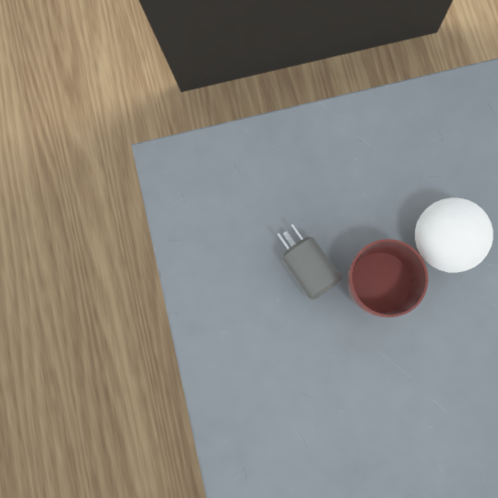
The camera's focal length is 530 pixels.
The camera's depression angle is 80°.
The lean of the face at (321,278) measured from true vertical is 90°.
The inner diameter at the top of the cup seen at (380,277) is 2.1 in.
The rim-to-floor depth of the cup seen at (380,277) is 1.5 in.
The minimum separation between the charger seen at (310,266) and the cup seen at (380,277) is 0.2 in.
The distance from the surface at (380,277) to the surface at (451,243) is 2.6 in.
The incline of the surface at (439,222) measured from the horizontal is 38°.
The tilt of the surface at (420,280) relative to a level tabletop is 87°.
